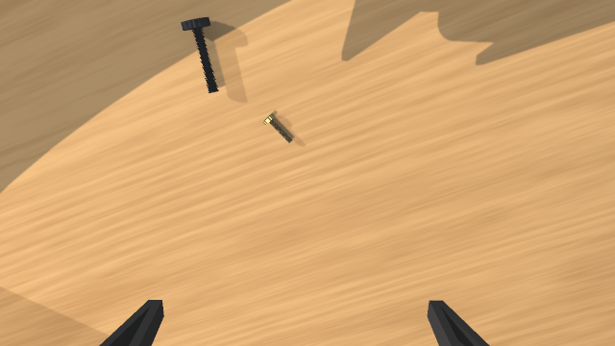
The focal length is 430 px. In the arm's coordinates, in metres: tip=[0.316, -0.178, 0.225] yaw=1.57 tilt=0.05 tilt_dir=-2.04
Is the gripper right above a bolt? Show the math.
Bolt: pixel (277, 127)
Where the gripper would land: (309, 143)
Error right in the image ≈ -0.018 m
Error up in the image ≈ 0.011 m
Image right, in the arm's axes = (cos(yaw), sin(yaw)) = (cos(1.57), sin(1.57)) = (0.001, 1.000)
Image up, in the arm's axes = (-sin(yaw), cos(yaw)) = (-1.000, 0.001)
Move = error right · image right + error up · image up = -0.018 · (0.001, 1.000) + 0.011 · (-1.000, 0.001) = (-0.011, -0.018) m
Target = tip + move = (0.316, -0.178) + (-0.011, -0.018) = (0.305, -0.196) m
Length of the move = √((-0.011)² + (-0.018)²) = 0.021 m
Lined up (within 0.02 m)? 0.021 ≥ 0.02, so no
